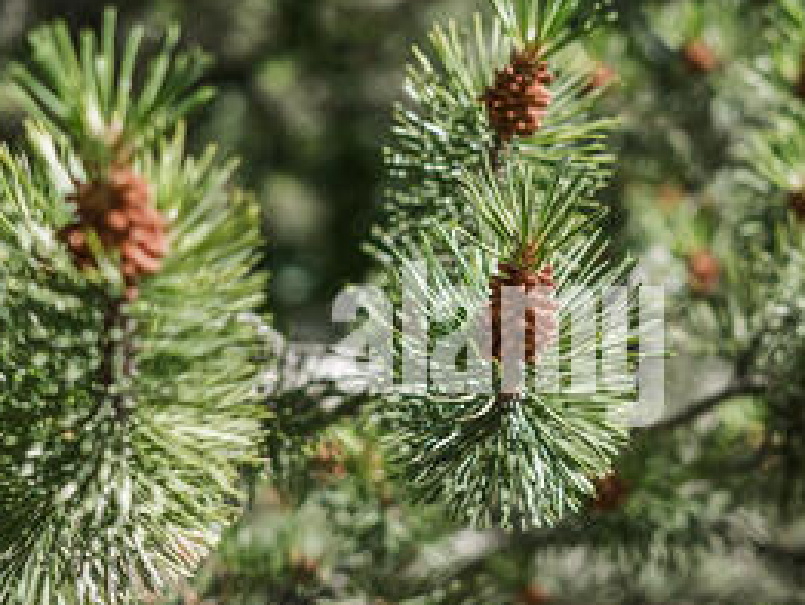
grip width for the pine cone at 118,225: 2.6 centimeters
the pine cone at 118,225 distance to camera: 32.7 centimeters
